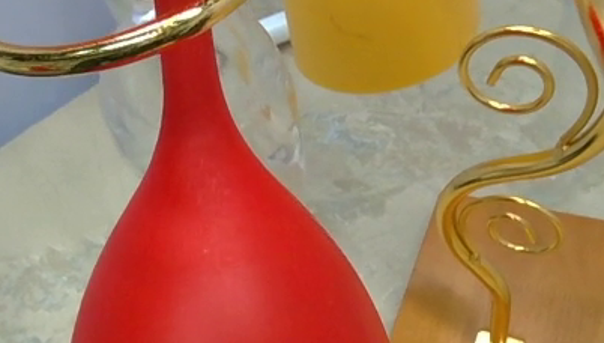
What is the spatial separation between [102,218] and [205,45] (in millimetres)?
435

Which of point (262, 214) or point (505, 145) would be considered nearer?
point (262, 214)

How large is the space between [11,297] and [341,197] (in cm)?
26.4

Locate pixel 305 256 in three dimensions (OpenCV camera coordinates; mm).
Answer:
(0, 15, 115)

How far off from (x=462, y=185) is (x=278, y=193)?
0.523ft

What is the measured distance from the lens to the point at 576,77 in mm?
519

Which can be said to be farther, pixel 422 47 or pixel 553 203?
pixel 553 203

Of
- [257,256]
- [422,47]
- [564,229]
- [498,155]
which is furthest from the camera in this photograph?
[498,155]

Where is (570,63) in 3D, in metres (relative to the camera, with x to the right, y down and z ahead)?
(0.204, -0.080, 0.529)

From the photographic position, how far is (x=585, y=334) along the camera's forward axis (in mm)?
367

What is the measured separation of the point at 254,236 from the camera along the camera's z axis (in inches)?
4.33

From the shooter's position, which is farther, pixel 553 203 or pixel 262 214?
pixel 553 203

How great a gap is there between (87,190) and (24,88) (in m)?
0.142

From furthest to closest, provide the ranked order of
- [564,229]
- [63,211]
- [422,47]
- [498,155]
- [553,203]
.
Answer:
[63,211] → [498,155] → [553,203] → [564,229] → [422,47]

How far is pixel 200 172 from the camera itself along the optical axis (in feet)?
0.359

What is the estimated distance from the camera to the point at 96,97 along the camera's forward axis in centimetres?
61.7

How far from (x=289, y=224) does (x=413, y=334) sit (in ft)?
0.950

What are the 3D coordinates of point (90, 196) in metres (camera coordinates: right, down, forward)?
(-0.176, 0.021, 0.531)

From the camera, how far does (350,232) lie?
1.521ft

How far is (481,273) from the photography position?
0.307 meters

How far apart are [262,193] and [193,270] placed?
0.019 metres

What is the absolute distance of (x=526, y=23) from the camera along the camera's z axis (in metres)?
0.569

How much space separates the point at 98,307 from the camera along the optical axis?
4.33 inches
